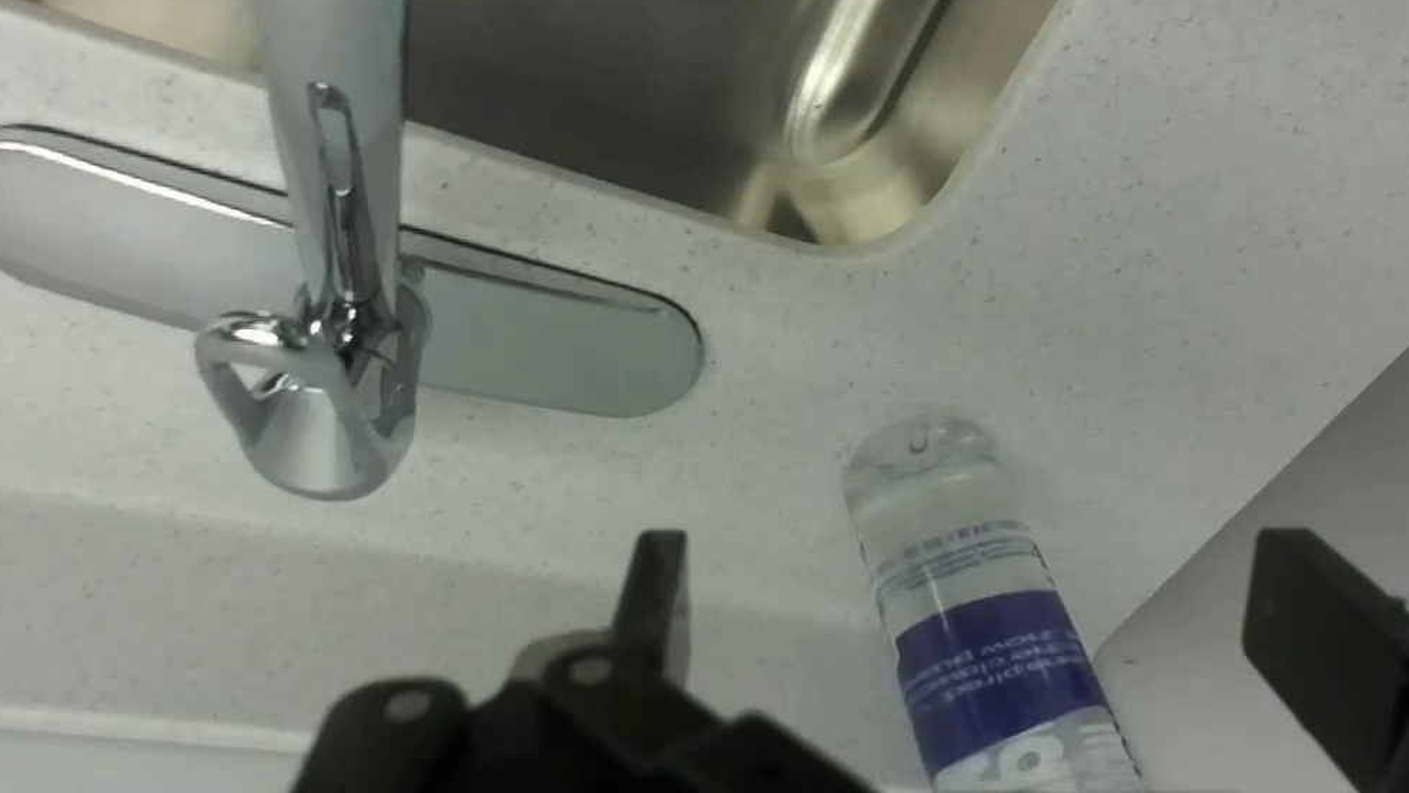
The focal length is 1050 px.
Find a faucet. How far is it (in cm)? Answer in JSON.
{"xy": [328, 354], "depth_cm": 22.7}
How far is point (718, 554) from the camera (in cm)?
51.4
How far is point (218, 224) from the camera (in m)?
0.348
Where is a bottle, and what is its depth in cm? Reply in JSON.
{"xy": [1013, 722], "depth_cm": 39.1}
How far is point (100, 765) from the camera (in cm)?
37.2
